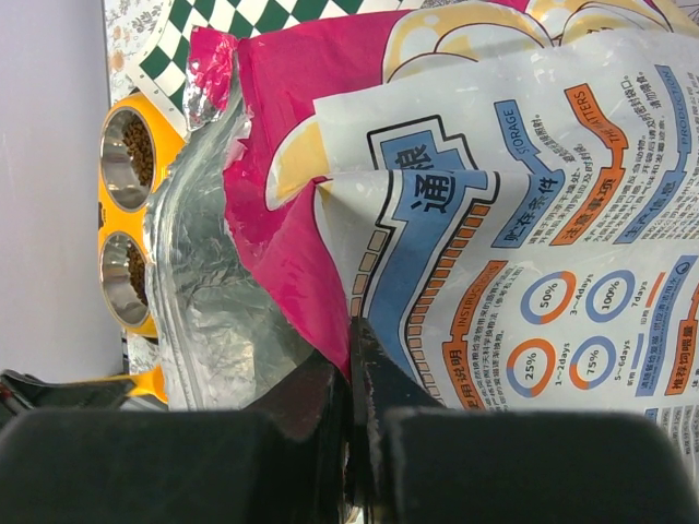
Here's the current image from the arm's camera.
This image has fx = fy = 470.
What's the range from the camera to point (x=119, y=64) in mm? Digits only. 685
Give the depth of point (x=154, y=122) relative to the camera. Report lengths in mm. Digits only. 591
Which is farther out, point (x=7, y=45) or point (x=131, y=388)? point (x=7, y=45)
Camera-to-point (x=38, y=318) range in mm? Digits only. 757
